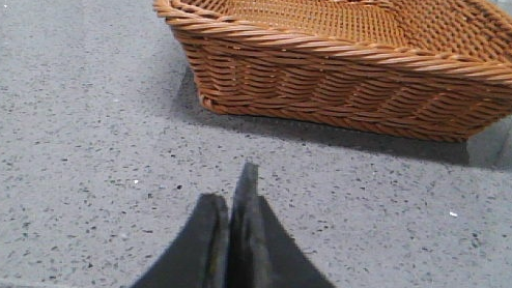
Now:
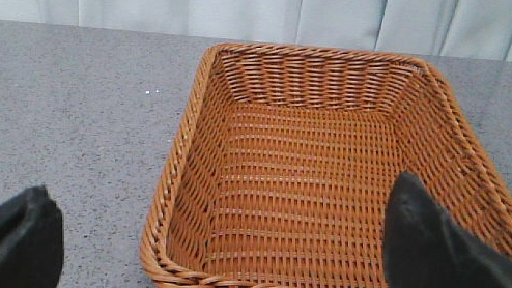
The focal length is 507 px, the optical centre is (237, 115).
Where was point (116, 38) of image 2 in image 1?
out of view
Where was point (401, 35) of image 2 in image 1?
out of view
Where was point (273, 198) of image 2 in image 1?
hidden
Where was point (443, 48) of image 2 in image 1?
out of view
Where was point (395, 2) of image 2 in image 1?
out of view
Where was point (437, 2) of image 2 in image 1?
out of view
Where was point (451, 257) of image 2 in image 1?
on the gripper
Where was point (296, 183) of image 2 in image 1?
hidden
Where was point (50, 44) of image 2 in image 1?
out of view
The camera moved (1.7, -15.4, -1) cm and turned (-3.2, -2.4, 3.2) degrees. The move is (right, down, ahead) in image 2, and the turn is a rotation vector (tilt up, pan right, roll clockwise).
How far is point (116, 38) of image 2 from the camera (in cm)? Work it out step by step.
Same point in image 1: out of view, so can't triangulate
Depth ≈ 71.5 cm
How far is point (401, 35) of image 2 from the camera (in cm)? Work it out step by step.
Same point in image 1: out of view, so can't triangulate
Depth ≈ 71.7 cm
